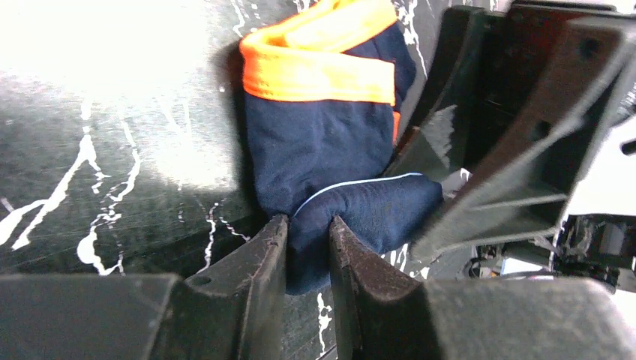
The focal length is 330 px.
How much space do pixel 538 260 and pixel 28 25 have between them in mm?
518

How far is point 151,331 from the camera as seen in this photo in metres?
0.031

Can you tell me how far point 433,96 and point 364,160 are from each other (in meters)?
0.057

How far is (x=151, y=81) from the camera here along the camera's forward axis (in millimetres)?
110

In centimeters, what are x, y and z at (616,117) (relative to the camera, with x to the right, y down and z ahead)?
(12.5, -2.7, 13.1)

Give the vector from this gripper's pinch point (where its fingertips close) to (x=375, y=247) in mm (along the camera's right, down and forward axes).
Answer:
(33, 14, 7)

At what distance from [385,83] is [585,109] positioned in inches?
3.18

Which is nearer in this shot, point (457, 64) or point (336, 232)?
point (336, 232)

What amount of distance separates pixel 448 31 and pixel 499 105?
48 mm

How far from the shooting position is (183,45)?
0.116 m

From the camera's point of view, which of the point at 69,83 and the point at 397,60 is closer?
the point at 69,83

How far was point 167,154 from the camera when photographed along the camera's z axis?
0.388ft

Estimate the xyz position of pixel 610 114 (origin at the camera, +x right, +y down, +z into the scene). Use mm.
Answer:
(116, -27, 125)

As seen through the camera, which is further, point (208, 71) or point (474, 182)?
point (474, 182)

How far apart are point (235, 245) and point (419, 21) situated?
0.195m

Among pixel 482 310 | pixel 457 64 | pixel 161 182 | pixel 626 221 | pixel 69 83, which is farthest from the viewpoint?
pixel 626 221

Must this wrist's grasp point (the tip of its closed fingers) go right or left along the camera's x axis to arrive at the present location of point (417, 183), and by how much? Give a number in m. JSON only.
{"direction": "right", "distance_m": 0.055}

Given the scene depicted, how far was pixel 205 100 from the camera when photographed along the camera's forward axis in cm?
12.5

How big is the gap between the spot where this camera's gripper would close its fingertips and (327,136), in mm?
40

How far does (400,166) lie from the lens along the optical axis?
17.7 centimetres

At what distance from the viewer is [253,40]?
0.126 metres

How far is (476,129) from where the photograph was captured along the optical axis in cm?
19.1

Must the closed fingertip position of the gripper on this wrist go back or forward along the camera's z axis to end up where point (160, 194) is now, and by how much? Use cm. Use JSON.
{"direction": "back", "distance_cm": 3.1}

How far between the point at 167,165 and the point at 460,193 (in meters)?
0.127

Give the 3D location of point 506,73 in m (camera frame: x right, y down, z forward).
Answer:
(0.099, -0.056, 0.164)

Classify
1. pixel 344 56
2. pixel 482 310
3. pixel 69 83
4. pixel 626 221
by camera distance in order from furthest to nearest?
pixel 626 221
pixel 344 56
pixel 69 83
pixel 482 310

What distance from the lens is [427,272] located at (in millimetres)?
307
